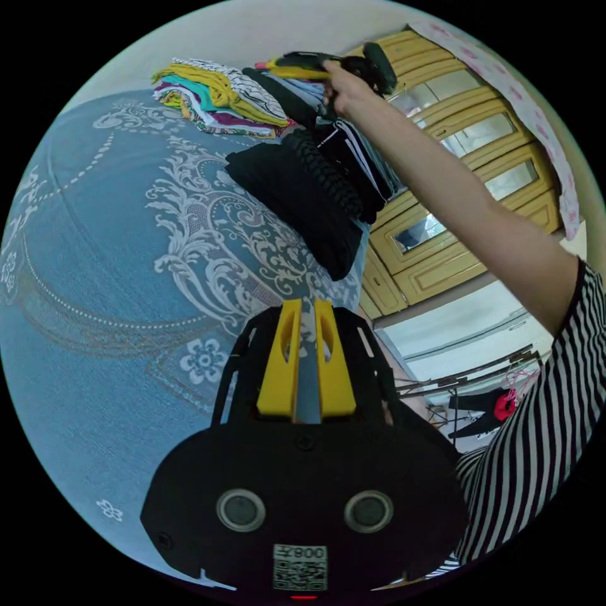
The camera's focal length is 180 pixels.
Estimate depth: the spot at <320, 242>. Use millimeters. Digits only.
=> 415
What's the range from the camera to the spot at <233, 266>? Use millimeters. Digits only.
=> 273
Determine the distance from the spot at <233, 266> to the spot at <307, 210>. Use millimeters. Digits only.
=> 249
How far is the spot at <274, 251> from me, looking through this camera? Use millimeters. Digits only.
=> 347
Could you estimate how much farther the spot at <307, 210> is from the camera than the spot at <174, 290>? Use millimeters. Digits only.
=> 205
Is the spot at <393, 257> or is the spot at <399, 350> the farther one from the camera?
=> spot at <399, 350>
